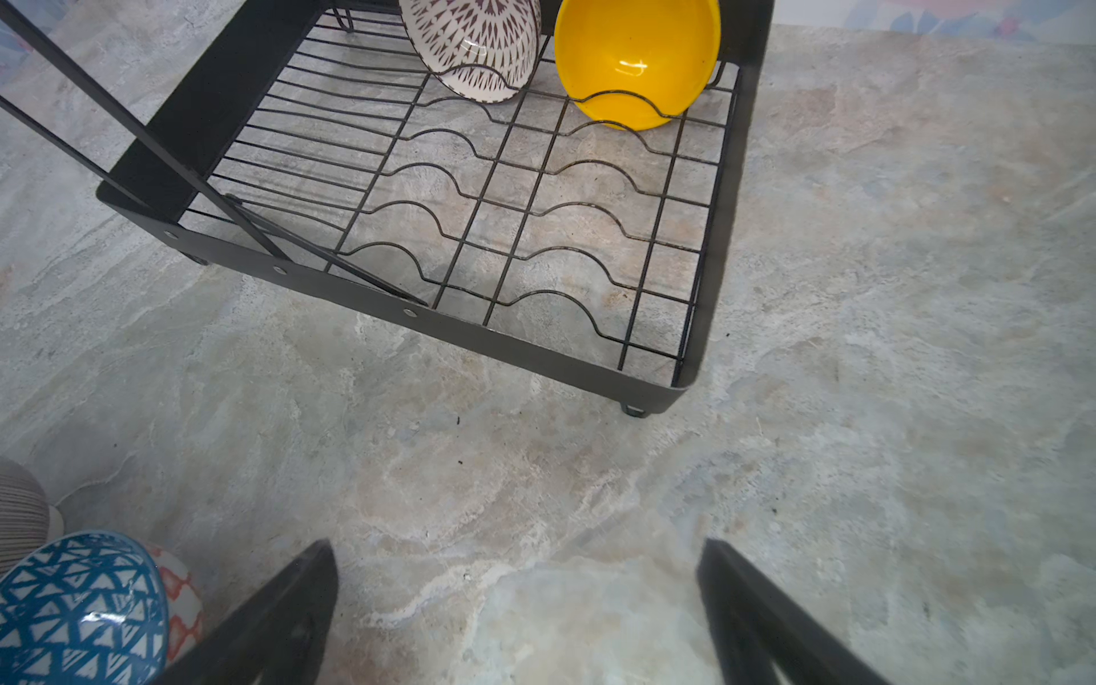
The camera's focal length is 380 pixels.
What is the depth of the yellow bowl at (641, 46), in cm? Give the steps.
Real span: about 10.9 cm
Edges: (556, 65), (714, 65)
Span in pixels = 714 - 556 = 158 px
Distance = focal length * real span / span in pixels = 380 * 10.9 / 158 = 26.2 cm
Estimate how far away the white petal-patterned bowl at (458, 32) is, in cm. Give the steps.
Real span: about 10.1 cm
Edges: (416, 51), (537, 51)
Span in pixels = 537 - 416 = 121 px
Distance = focal length * real span / span in pixels = 380 * 10.1 / 121 = 31.7 cm
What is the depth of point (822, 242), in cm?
26.9
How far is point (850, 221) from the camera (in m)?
0.272
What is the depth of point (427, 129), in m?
0.337
